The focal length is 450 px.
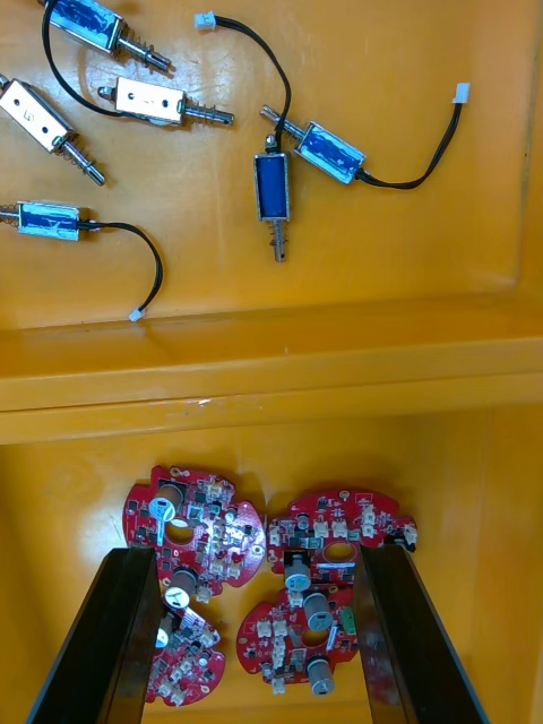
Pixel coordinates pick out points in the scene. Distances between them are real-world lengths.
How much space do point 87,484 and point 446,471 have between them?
220mm

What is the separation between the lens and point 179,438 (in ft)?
0.862

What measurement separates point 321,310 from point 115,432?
0.117m

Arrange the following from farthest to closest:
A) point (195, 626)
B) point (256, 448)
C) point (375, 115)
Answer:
point (195, 626) → point (256, 448) → point (375, 115)

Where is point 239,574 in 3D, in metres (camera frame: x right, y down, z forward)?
(-0.014, 0.141, 0.279)

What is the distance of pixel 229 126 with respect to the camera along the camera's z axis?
21.1 cm

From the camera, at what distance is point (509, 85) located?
0.670ft

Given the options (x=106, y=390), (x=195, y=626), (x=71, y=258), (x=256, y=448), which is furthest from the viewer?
(x=195, y=626)

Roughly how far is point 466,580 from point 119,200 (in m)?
0.317

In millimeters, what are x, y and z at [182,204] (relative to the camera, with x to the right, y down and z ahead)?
(-39, -74, 223)

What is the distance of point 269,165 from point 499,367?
0.131m

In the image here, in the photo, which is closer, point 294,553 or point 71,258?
point 71,258

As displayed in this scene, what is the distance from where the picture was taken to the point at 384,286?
0.234 m

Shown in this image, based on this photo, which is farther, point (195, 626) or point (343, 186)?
point (195, 626)

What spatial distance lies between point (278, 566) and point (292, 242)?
7.99 inches

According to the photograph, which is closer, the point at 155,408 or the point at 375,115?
the point at 155,408

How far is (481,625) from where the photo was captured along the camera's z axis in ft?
0.954

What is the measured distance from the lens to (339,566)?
286mm

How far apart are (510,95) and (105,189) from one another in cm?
19.9

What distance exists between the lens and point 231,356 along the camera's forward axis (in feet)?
0.600

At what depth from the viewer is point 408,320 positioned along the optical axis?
0.207 metres

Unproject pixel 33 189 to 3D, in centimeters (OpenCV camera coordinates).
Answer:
(-11.4, -8.1, 22.1)

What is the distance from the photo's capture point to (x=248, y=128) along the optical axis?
21.1 centimetres
